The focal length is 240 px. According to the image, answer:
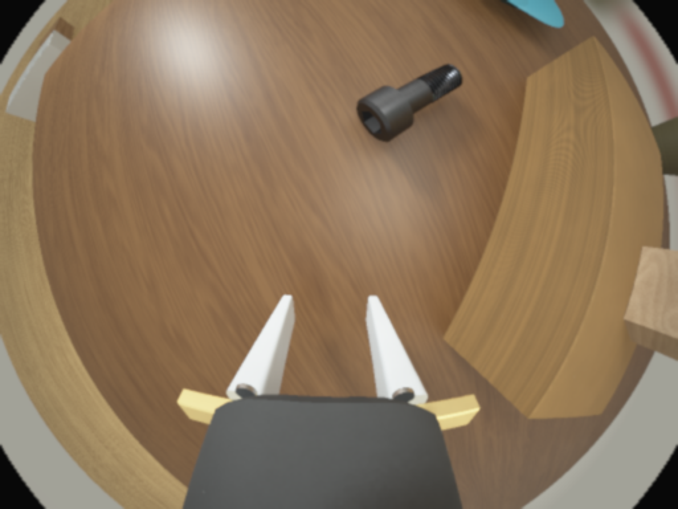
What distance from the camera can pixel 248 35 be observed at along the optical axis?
0.328 feet

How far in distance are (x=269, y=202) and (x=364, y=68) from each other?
94 millimetres

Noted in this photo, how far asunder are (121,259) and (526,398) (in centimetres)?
21.8

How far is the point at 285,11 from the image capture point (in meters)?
0.099

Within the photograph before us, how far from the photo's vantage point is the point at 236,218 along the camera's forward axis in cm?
11.3

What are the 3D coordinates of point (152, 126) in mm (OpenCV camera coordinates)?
(-114, -79, 102)

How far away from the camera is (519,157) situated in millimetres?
112

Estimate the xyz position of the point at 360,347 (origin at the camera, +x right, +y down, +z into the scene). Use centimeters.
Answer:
(1.2, 5.1, 12.4)

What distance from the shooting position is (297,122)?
0.110 m

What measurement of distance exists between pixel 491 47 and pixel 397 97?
0.131 m

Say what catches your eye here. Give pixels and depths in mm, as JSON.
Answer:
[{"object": "box", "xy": [566, 243], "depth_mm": 67}, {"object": "bolt", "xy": [396, 105], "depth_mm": 88}]

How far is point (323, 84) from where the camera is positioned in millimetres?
108

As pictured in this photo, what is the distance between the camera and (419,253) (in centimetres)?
12.1

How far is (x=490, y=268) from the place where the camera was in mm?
111

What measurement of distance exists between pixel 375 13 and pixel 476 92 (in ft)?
0.281
